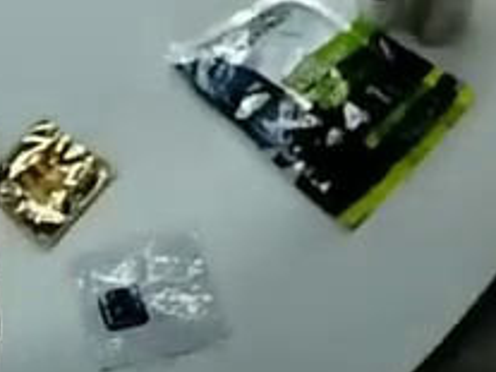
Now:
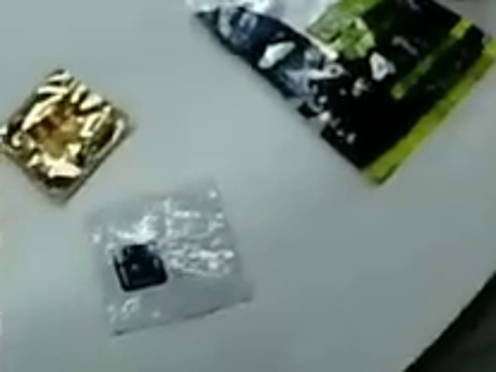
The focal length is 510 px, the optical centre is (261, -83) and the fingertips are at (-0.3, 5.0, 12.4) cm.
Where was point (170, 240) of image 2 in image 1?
[151, 284]
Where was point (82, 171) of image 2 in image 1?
[67, 218]
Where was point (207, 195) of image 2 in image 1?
[188, 238]
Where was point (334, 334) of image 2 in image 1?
out of view
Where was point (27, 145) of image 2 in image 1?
[14, 192]
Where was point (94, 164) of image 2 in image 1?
[79, 211]
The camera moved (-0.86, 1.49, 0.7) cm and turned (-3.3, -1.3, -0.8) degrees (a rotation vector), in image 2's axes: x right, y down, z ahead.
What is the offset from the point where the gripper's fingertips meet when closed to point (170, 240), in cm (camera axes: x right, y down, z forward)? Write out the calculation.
Same point in image 1: (151, 284)
Lens distortion: too large to triangulate
Depth ~ 19.5 cm
Right of the camera ~ -4.1 cm
Down from the camera ~ 14.6 cm
Offset = (right, down, depth) - fingertips = (-4.1, 14.6, 19.5) - (-0.3, 5.0, 12.4) = (-3.8, 9.6, 7.1) cm
Between the fingers? no
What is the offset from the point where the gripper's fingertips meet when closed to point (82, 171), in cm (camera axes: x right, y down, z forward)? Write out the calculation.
Same point in image 1: (67, 218)
Lens distortion: too large to triangulate
Depth ~ 22.3 cm
Right of the camera ~ -9.1 cm
Down from the camera ~ 12.8 cm
Offset = (right, down, depth) - fingertips = (-9.1, 12.8, 22.3) - (-0.3, 5.0, 12.4) = (-8.8, 7.8, 9.9) cm
Between the fingers? no
